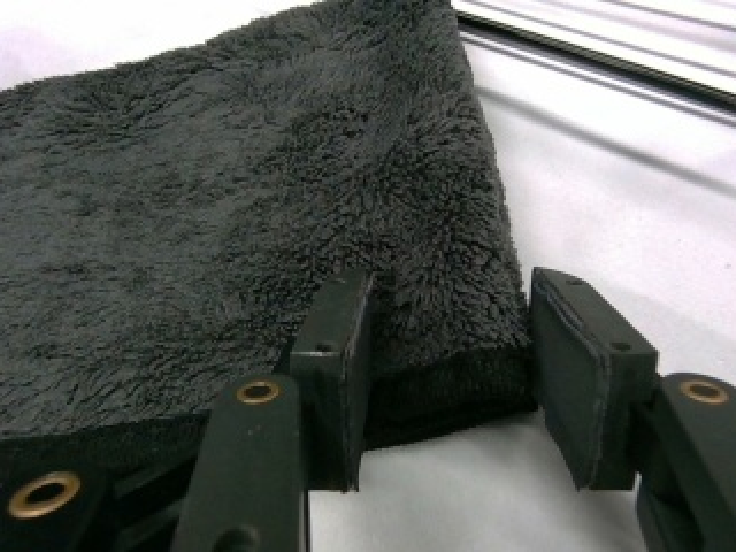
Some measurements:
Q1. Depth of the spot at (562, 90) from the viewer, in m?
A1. 0.147 metres.

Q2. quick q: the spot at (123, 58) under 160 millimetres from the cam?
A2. No.

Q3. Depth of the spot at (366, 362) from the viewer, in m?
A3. 0.081 metres.

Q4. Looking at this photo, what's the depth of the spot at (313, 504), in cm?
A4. 10.7 centimetres.

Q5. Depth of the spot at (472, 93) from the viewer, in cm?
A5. 10.5 centimetres.

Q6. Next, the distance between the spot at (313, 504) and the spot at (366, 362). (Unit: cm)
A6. 4.5 centimetres.

